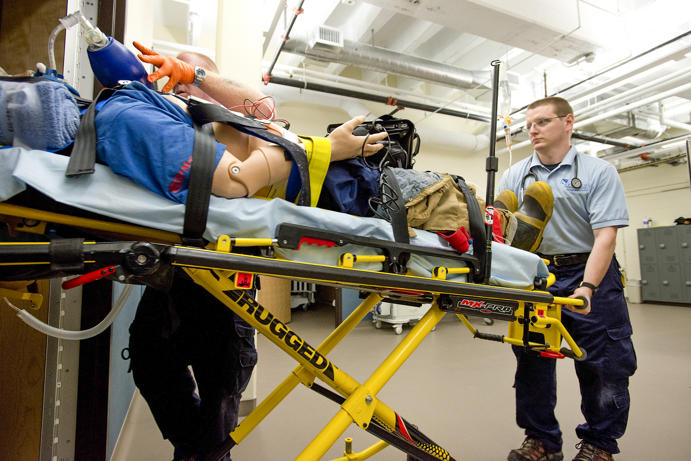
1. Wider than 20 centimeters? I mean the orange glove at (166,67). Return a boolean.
False
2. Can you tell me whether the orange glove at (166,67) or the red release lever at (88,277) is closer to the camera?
The red release lever
